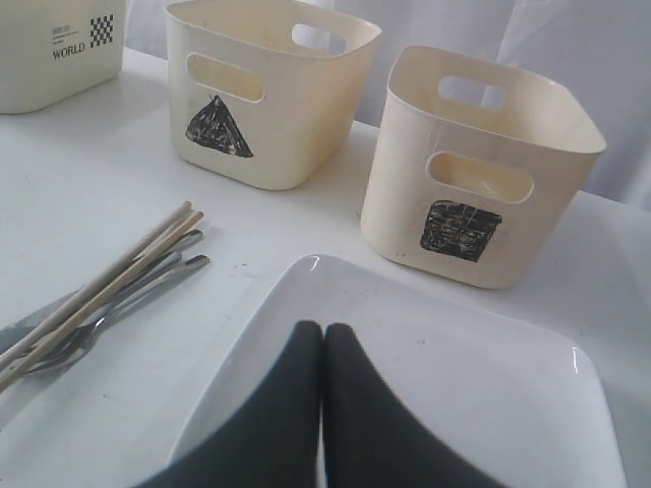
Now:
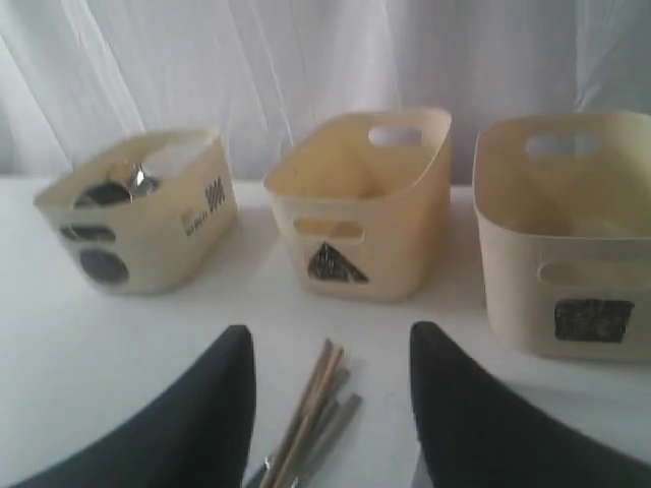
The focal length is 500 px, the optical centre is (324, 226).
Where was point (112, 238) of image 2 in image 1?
out of view
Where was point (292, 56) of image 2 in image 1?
out of view
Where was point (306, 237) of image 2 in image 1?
[198, 83]
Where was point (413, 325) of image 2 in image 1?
on the gripper
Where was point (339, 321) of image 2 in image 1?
[207, 191]
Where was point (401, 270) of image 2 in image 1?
[288, 157]
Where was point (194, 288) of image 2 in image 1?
[45, 120]
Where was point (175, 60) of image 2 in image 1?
out of view
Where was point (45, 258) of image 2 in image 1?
out of view
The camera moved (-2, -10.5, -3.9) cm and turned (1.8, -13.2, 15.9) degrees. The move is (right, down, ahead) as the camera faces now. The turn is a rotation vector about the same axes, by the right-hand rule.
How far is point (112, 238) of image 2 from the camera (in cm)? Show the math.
Match in image 1: out of view, so can't triangulate
Estimated depth: about 56.4 cm
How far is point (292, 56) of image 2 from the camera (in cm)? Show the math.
Match in image 1: out of view, so can't triangulate
Estimated depth: about 79.0 cm
